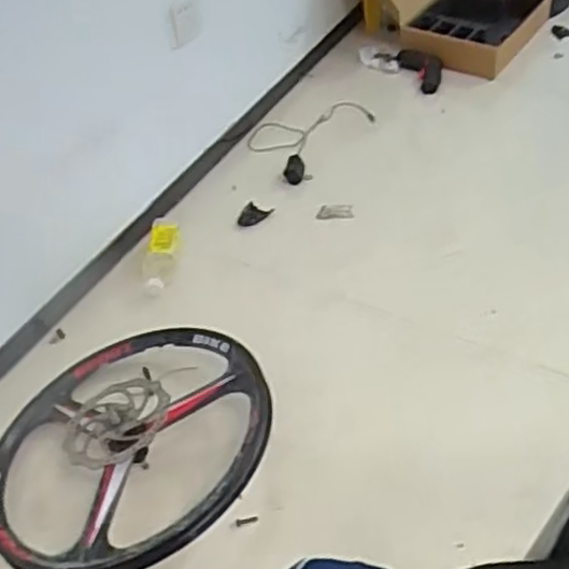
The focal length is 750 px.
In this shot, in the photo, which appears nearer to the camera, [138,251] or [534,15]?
[138,251]

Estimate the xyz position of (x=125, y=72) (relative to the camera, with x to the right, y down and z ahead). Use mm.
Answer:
(-248, -331, 1162)

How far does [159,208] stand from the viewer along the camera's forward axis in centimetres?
156.8

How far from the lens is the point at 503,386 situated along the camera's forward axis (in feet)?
4.013

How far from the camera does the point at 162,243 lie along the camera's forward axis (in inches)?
55.28

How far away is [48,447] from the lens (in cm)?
114.8

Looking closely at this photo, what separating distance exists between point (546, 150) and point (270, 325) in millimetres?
767

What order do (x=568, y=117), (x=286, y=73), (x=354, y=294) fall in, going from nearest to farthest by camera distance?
(x=354, y=294)
(x=568, y=117)
(x=286, y=73)

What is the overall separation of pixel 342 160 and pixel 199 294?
0.494m

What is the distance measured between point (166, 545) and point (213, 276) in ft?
1.866

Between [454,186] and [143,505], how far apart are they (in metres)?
0.949

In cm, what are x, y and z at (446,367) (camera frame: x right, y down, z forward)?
(27.1, 13.7, 125.3)

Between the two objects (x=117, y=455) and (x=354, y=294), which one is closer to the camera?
(x=117, y=455)

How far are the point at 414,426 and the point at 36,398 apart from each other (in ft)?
1.973

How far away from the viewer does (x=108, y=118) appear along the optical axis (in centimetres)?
119.4

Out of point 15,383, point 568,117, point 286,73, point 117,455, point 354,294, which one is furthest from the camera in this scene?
point 286,73

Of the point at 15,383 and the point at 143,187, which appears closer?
the point at 15,383

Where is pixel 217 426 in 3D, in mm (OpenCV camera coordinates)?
(-103, 219, 1187)

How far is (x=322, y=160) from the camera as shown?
1611mm

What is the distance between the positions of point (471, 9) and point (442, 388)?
1.015 m

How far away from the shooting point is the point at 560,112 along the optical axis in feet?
5.464

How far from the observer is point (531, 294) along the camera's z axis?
4.184 ft

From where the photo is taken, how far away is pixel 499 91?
1777 millimetres
